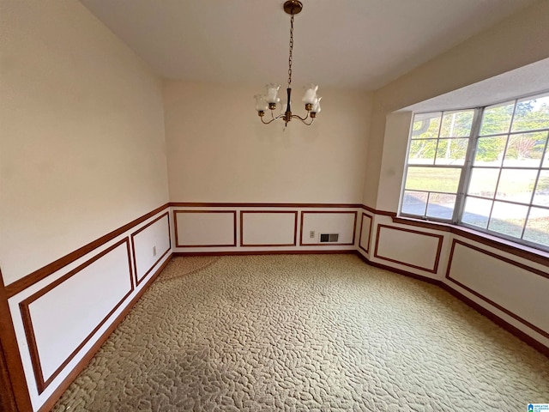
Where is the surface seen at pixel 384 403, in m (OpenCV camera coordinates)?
(0.73, 1.31, 1.48)

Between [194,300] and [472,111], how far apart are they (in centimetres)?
390

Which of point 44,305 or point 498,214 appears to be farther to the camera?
point 498,214

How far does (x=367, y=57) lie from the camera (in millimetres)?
2332

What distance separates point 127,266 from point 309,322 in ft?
6.26

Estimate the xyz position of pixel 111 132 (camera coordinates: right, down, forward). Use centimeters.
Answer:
(-145, -65, 199)

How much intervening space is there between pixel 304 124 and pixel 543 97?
2.44 metres

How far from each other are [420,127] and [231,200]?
9.34 ft

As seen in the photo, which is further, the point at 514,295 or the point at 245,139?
the point at 245,139

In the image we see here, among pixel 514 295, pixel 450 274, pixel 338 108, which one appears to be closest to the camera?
pixel 514 295

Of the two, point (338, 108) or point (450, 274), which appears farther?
point (338, 108)

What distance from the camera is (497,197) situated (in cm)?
247

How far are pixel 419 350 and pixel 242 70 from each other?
3.41 meters

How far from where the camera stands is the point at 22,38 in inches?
47.7

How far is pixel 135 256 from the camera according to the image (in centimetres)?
242

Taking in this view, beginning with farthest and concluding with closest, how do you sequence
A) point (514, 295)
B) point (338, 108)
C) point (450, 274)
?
point (338, 108)
point (450, 274)
point (514, 295)

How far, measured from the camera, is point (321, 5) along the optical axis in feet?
5.24

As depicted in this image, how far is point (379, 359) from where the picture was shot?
5.95 ft

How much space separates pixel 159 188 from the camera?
302 centimetres

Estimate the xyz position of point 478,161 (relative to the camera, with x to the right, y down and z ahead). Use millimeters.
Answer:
(2418, -524, 2664)

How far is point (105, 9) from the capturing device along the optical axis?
1.67 meters

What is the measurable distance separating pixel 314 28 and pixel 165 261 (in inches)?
129

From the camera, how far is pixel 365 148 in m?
3.53
